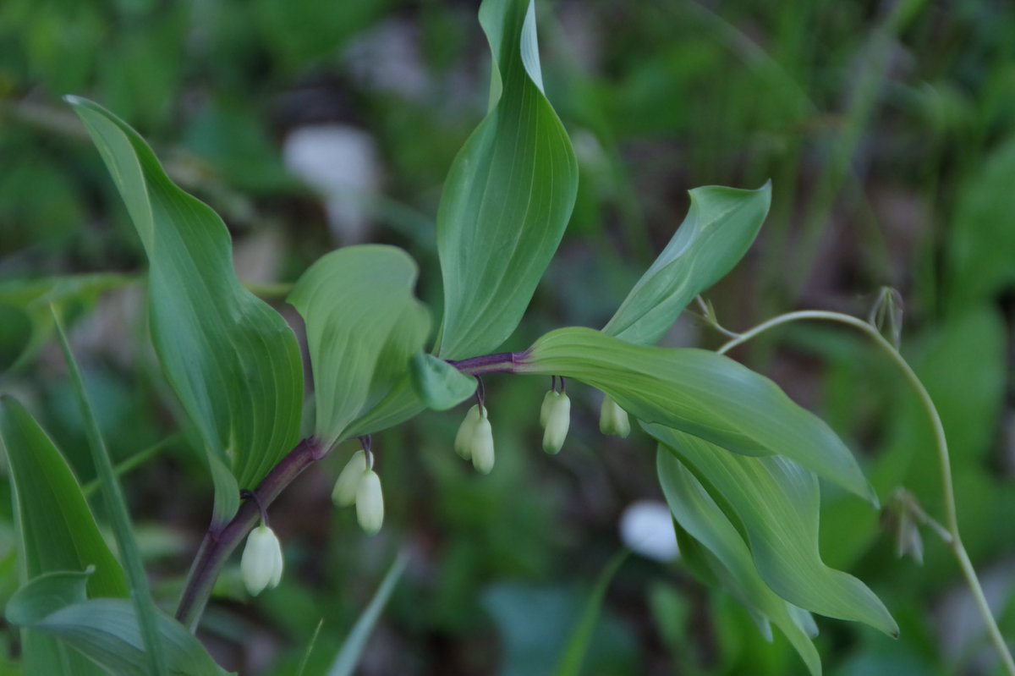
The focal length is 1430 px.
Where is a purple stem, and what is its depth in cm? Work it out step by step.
Position in the image: (273, 489)
Opposite edges: (178, 605), (526, 352)
Apparent size = √((526 − 178)² + (605 − 352)²) = 430 px
True size ≈ 11.6 cm
Distance from the camera = focal length × true size / apparent size = 1430 × 11.6 / 430 = 38.6 cm
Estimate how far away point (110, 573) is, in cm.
40.1
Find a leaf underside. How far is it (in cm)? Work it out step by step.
Position in the image: (699, 398)
Opposite edges: (538, 340), (876, 498)
Apparent size = √((876 − 538)² + (498 − 340)²) = 373 px
True size ≈ 9.3 cm
Distance from the camera = focal length × true size / apparent size = 1430 × 9.3 / 373 = 35.7 cm
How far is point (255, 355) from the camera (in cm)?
37.7
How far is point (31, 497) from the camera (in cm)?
38.4
